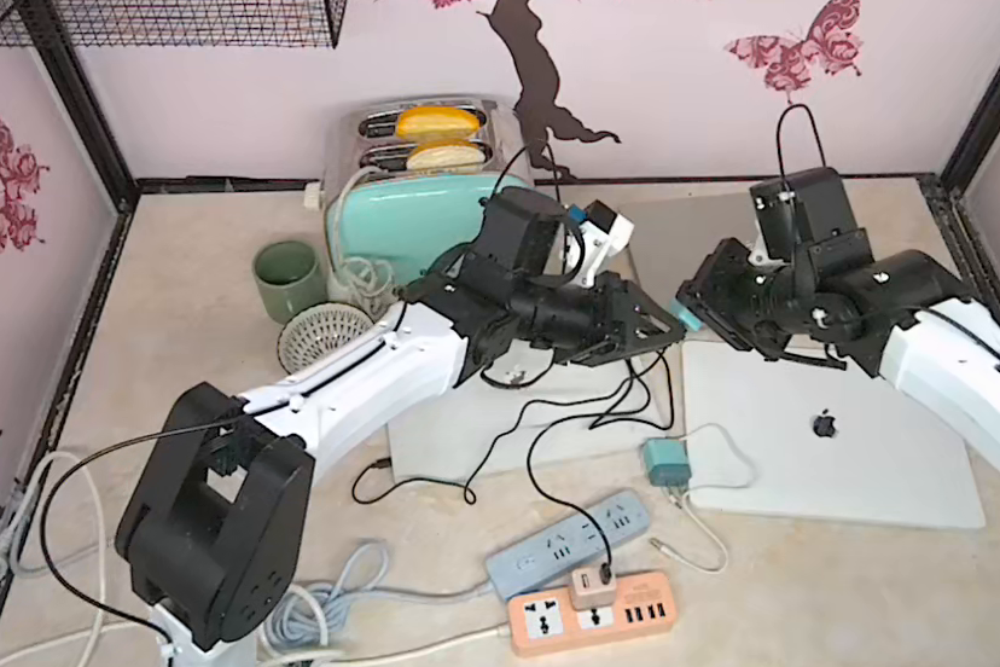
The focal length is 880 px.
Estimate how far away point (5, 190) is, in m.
0.999
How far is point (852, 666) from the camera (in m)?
0.831
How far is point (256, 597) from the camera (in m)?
0.512
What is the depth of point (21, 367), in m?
0.987
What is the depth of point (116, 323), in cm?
108.2
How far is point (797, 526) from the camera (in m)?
0.915
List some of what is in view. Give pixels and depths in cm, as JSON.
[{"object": "front orange bread slice", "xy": [431, 156], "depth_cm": 100.0}, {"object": "green ceramic cup", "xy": [289, 278], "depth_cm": 105.6}, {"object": "pink charger on orange strip", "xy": [587, 591], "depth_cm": 80.6}, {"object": "white usb cable", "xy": [682, 492], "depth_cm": 93.0}, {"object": "orange power strip", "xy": [643, 605], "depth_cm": 83.8}]
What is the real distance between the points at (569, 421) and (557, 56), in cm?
47.1
